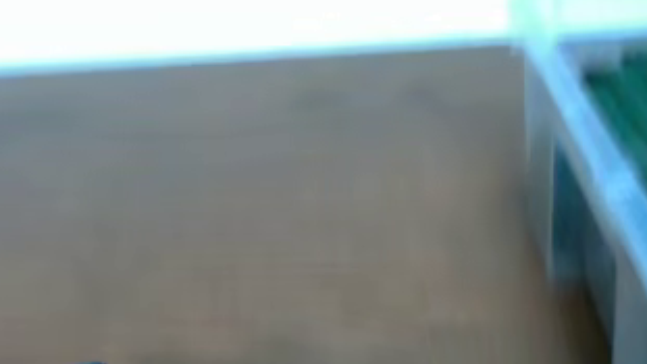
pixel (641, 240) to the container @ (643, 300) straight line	16 mm
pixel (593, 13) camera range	345 mm
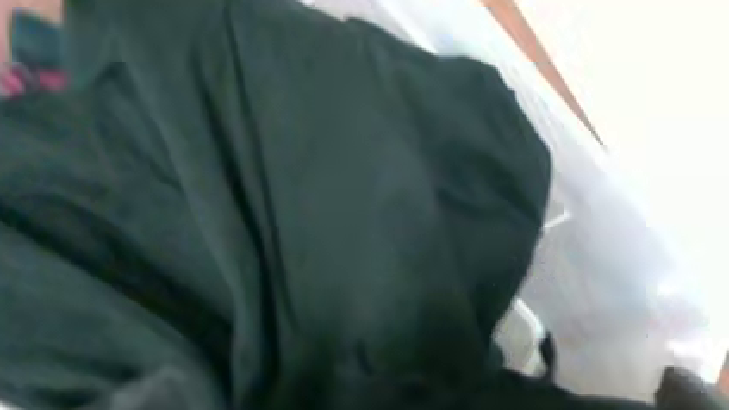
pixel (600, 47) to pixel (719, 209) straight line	156 mm
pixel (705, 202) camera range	408 mm
